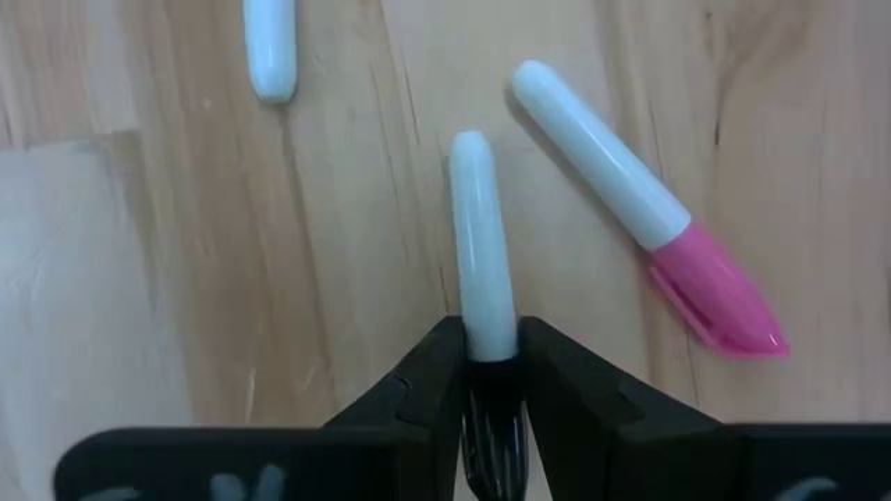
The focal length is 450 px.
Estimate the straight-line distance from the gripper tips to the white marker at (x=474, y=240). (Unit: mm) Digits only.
30

